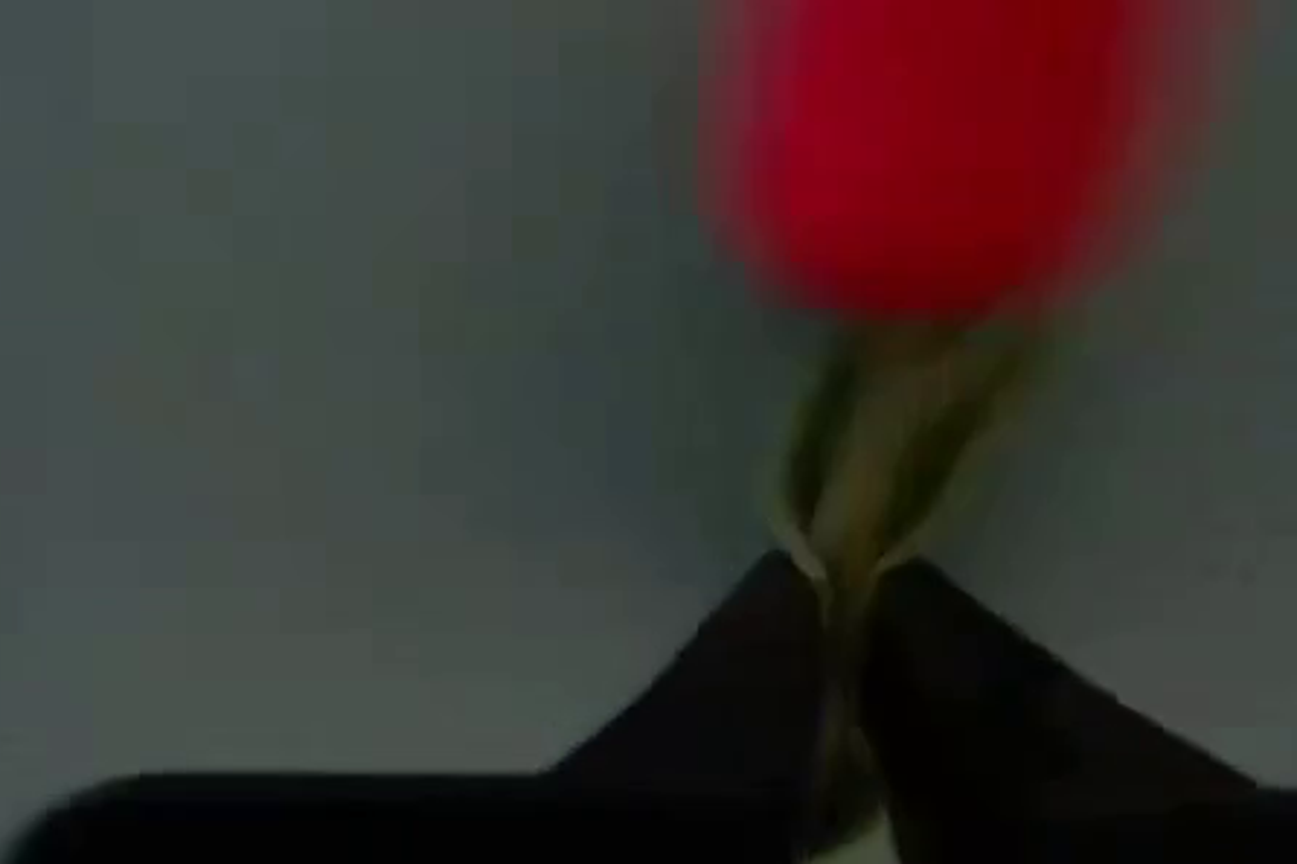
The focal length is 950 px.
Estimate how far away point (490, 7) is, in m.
0.094
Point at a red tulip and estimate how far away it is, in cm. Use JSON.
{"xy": [955, 45], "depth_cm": 8.9}
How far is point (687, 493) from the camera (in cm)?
11.1
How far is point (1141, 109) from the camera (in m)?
0.093
